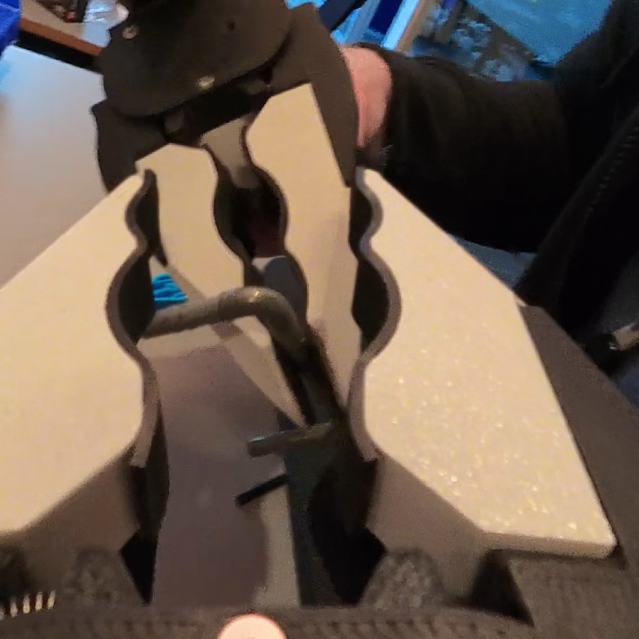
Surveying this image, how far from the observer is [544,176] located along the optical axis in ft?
1.19

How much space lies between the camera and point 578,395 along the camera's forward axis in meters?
0.08

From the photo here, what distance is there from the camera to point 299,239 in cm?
17.6

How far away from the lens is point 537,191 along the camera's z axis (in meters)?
0.36

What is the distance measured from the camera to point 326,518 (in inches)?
12.27

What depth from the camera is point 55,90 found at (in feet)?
1.73

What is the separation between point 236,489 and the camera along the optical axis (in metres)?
0.32

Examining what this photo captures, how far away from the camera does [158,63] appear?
197 mm
